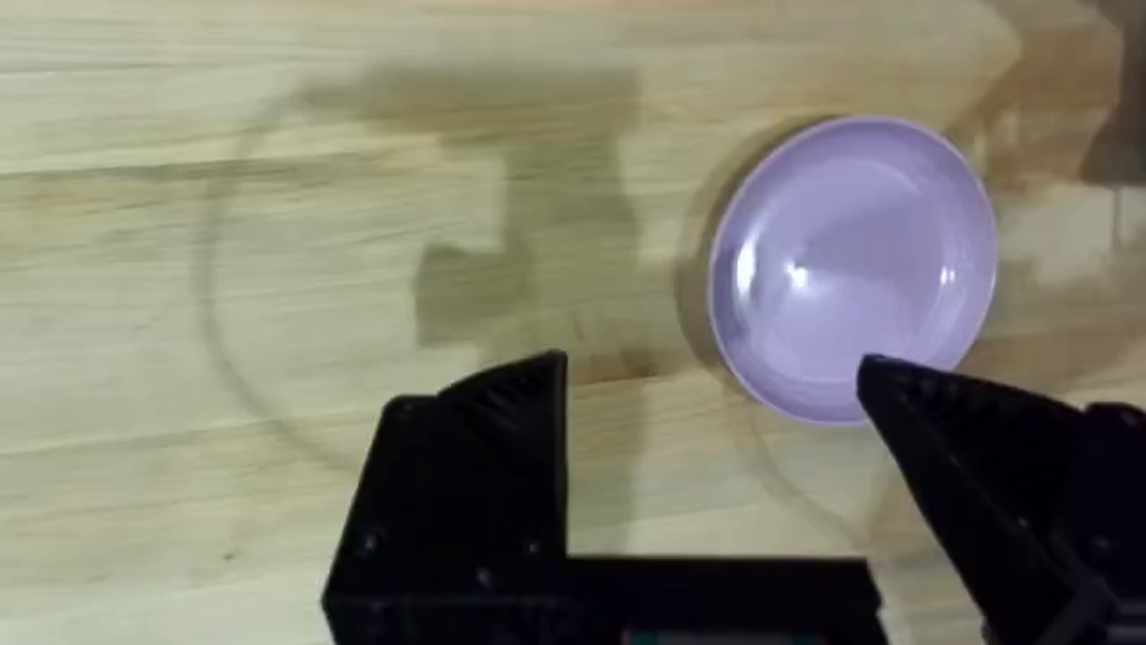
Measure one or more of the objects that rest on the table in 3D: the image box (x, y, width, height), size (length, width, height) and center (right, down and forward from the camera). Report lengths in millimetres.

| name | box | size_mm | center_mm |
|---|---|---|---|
| light purple bowl | [707, 118, 290, 307] | [174, 164, 19] | [161, -32, 382] |

